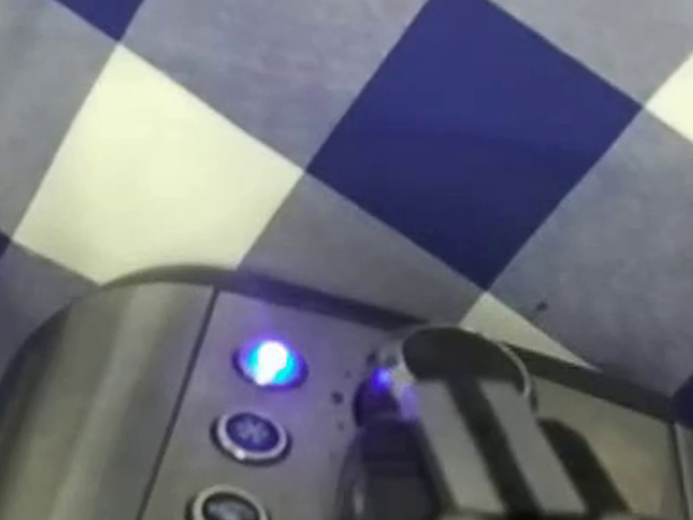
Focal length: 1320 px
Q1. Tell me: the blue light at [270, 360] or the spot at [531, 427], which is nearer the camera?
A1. The spot at [531, 427]

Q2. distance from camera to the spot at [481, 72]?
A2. 23.3 centimetres

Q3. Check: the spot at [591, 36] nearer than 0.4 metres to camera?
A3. Yep

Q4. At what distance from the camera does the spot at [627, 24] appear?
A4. 22.7 centimetres

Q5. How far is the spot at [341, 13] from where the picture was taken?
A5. 23.1 centimetres

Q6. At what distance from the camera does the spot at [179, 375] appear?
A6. 21.1 centimetres

